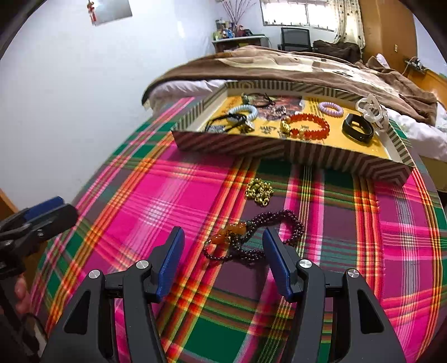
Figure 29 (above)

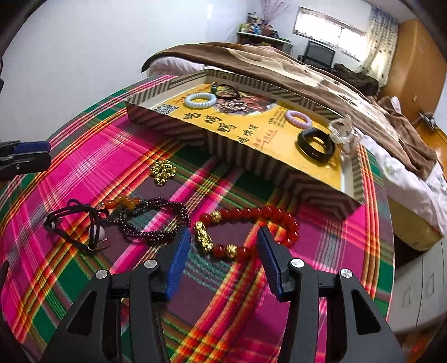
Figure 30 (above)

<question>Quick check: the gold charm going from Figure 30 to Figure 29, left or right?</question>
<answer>Right.</answer>
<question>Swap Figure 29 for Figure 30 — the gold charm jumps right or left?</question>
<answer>Left.</answer>
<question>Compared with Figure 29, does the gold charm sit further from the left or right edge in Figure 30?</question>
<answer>Right.</answer>
